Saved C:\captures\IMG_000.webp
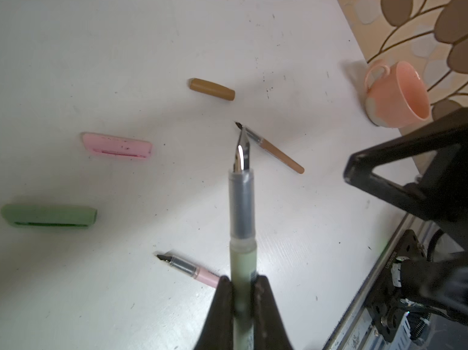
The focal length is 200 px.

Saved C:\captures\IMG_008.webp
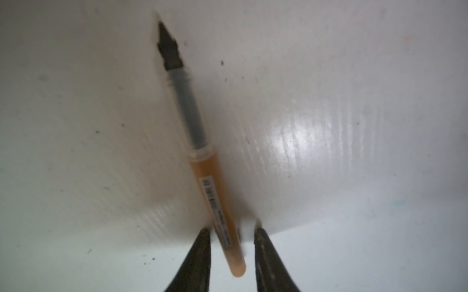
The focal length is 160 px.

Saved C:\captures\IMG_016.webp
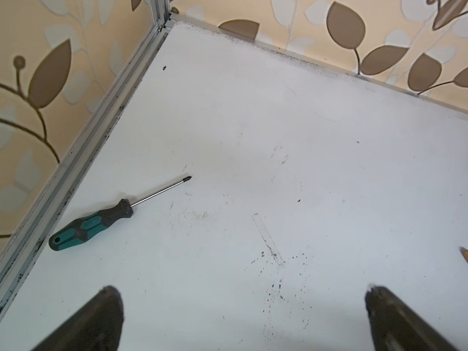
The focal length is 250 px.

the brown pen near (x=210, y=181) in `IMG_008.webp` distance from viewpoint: 7.6 cm
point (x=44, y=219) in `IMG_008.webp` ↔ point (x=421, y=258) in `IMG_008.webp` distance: 22.9 cm
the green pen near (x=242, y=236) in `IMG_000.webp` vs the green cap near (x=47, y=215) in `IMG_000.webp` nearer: the green pen
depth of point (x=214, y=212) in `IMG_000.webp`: 23.5 cm
